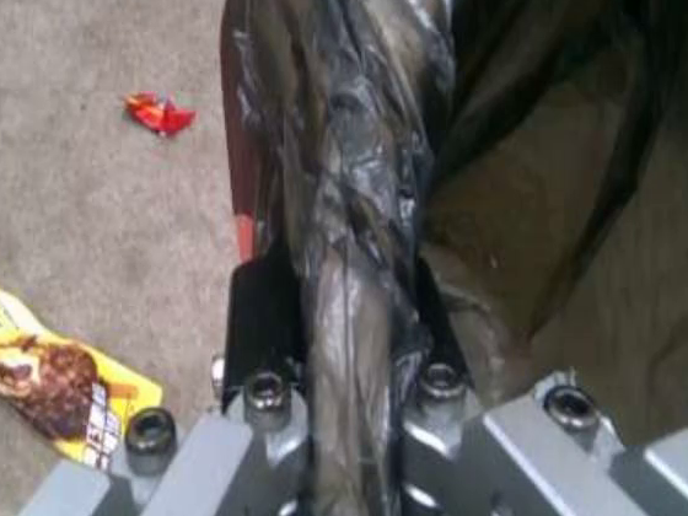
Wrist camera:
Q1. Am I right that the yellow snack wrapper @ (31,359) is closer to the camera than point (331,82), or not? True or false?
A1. False.

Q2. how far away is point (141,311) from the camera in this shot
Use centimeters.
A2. 50.3 centimeters.

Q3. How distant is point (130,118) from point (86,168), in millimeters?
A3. 78 millimeters.

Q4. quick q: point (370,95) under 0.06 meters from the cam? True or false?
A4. False.

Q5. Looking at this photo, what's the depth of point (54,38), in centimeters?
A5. 62.7 centimeters.

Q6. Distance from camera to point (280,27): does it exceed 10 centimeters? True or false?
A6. True.

